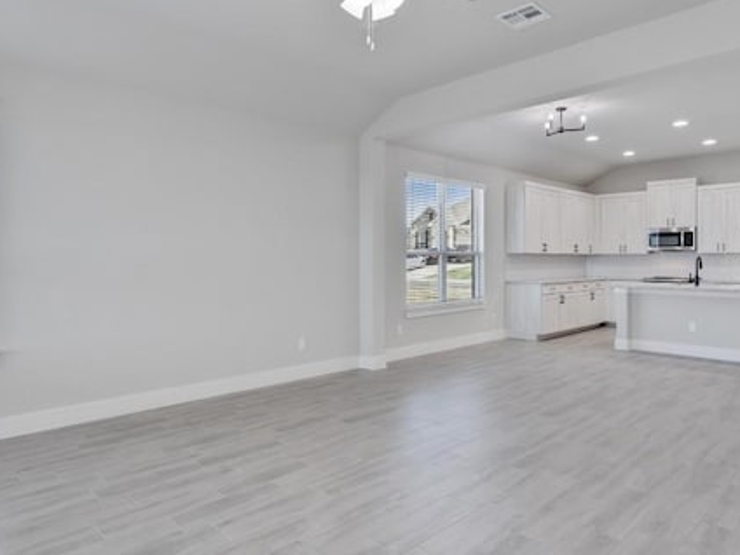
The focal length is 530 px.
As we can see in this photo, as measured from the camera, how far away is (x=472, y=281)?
793cm

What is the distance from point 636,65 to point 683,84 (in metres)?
1.98

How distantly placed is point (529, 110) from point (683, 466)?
13.8 feet

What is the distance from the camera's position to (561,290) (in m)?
8.56

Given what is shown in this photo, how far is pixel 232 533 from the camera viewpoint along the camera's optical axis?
2539mm

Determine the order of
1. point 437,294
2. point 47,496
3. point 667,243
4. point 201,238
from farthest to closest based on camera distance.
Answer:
1. point 667,243
2. point 437,294
3. point 201,238
4. point 47,496

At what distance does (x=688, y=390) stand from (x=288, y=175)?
4.48 metres

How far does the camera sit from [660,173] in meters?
9.62

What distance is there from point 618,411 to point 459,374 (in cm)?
173

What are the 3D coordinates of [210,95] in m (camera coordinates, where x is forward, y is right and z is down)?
(4.68, -1.46, -1.66)

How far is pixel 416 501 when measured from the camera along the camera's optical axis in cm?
287

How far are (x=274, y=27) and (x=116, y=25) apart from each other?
3.70ft

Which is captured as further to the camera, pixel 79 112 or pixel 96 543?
pixel 79 112

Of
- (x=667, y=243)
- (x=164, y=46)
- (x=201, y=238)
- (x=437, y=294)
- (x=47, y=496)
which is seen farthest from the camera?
(x=667, y=243)

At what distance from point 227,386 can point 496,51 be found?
3860mm

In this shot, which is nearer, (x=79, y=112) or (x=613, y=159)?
(x=79, y=112)

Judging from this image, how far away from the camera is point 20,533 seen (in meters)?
2.51

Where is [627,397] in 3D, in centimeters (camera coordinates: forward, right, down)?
(494, 236, 109)

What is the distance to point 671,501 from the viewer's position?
2880 mm

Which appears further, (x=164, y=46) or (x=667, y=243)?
(x=667, y=243)

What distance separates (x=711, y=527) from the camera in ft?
8.55

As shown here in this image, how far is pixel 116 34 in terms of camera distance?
372cm

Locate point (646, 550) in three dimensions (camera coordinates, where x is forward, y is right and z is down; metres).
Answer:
(2.41, 1.22, 1.21)
